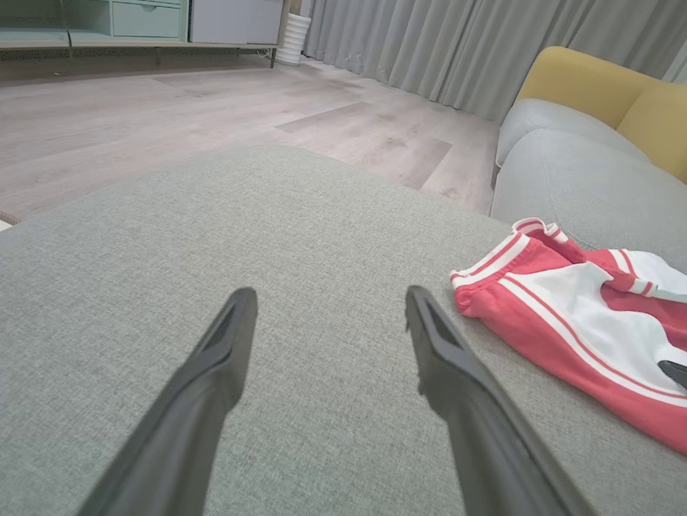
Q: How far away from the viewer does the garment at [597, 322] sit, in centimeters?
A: about 25.4 cm
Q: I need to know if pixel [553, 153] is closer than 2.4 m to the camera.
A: yep
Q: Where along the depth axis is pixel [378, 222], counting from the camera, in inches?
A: about 13.7 in
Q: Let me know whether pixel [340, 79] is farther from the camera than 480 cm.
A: nope
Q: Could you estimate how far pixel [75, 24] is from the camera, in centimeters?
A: about 153.5 cm
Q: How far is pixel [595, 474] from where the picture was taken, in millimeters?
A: about 187 mm
